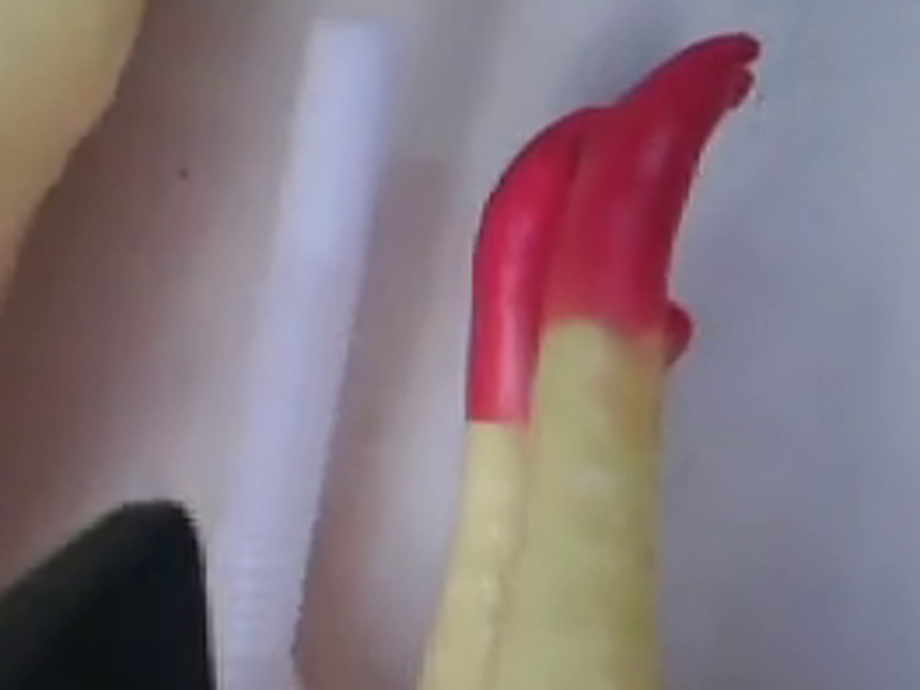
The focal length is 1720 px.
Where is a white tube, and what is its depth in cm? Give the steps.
Location: (337, 145)
Endpoints: (246, 391), (336, 405)
Size in pixels = sqrt((336 - 246)**2 + (405 - 391)**2) = 91 px
True size ~ 1.3 cm
Distance = focal length * true size / size in pixels = 1720 * 1.3 / 91 = 24.6 cm
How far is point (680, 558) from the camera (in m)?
0.229
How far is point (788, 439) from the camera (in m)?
0.231
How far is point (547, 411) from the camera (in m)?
0.172
